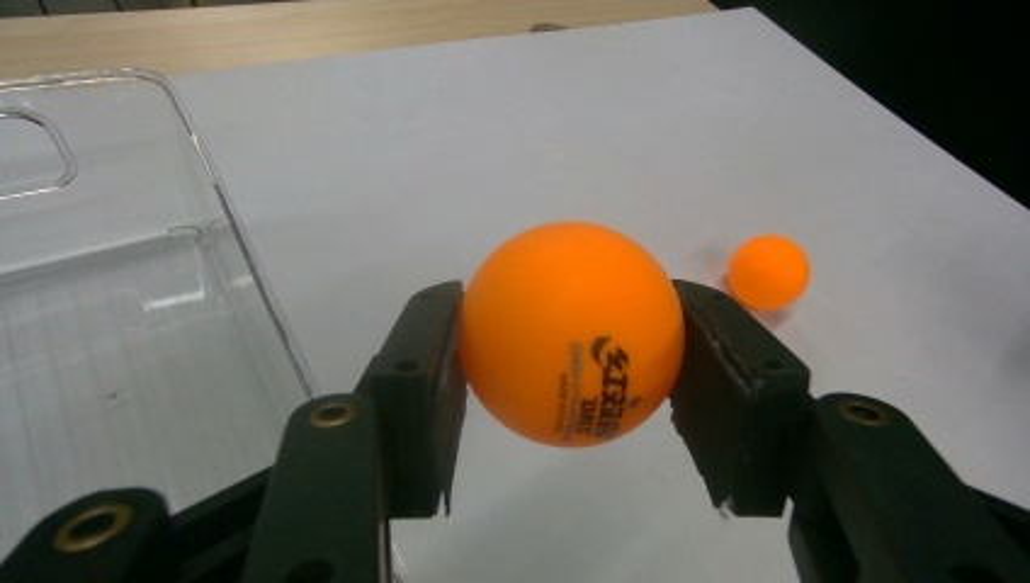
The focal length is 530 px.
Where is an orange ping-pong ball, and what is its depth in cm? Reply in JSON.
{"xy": [574, 336], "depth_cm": 6.9}
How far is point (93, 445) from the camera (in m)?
0.176
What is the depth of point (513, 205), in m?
0.292
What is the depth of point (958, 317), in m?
0.336
